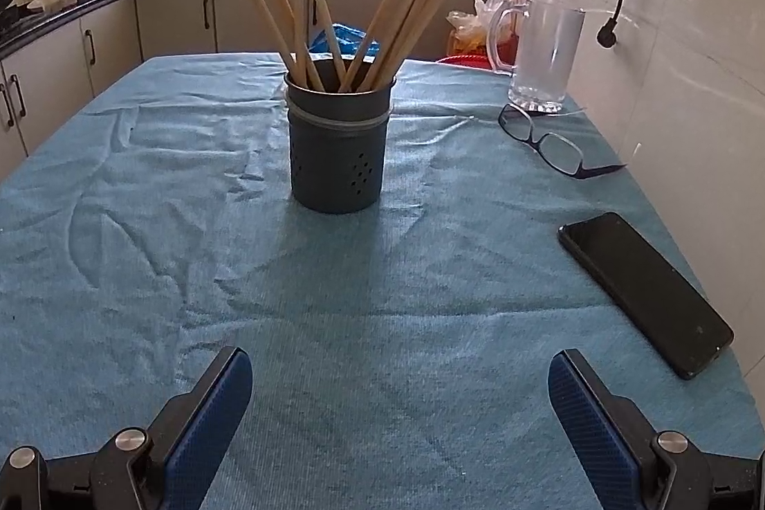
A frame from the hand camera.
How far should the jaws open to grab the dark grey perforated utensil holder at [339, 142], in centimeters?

About 7.1 centimeters

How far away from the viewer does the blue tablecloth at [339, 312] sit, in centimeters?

About 25.5 centimeters

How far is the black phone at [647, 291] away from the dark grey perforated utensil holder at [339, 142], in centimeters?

About 25.1 centimeters

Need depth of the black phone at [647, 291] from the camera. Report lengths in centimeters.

About 27.9 centimeters

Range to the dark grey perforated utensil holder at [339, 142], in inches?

About 11.2 inches

